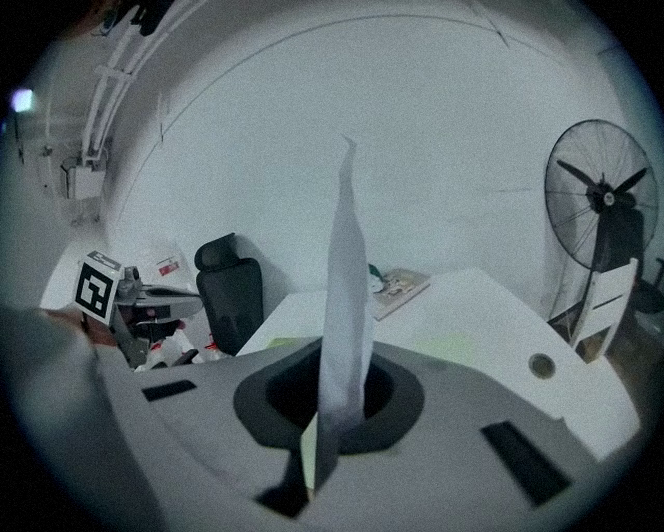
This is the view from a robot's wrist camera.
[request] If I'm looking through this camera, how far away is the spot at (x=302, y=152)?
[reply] I'd say 60.1 centimeters.
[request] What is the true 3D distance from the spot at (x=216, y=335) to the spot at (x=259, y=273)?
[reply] My estimate is 58.5 centimeters.
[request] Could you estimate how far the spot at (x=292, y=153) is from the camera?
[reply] About 61.1 centimeters.
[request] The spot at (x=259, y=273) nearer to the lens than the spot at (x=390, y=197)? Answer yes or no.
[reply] no
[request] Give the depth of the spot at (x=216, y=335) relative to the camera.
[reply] About 82.3 centimeters from the camera.
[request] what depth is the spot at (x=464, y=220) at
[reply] About 55.8 centimeters from the camera.
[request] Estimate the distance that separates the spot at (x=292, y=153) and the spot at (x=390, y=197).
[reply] I'd say 46.8 centimeters.
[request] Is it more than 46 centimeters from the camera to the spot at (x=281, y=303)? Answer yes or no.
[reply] yes
